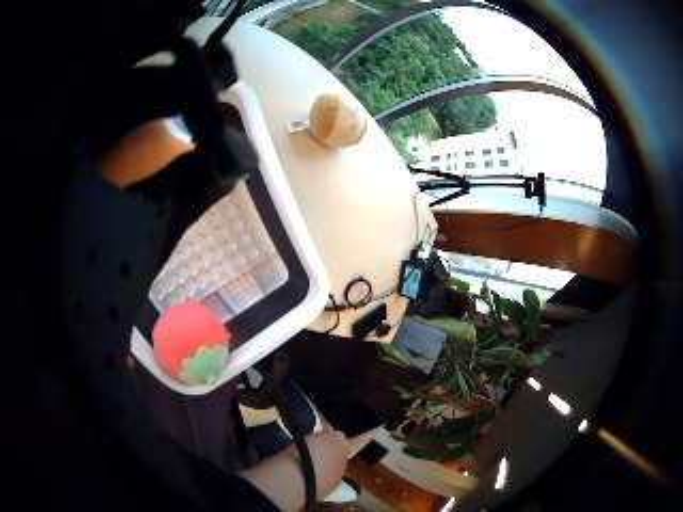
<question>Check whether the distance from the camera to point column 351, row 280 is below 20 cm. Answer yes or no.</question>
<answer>no</answer>
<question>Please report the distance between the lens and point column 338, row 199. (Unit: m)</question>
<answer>0.382 m</answer>
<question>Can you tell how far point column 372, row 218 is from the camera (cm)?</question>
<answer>45.2 cm</answer>
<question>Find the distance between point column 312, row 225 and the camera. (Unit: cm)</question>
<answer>34.3 cm</answer>
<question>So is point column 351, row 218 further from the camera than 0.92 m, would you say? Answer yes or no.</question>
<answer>no</answer>
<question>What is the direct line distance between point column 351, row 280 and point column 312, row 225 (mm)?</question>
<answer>172 mm</answer>
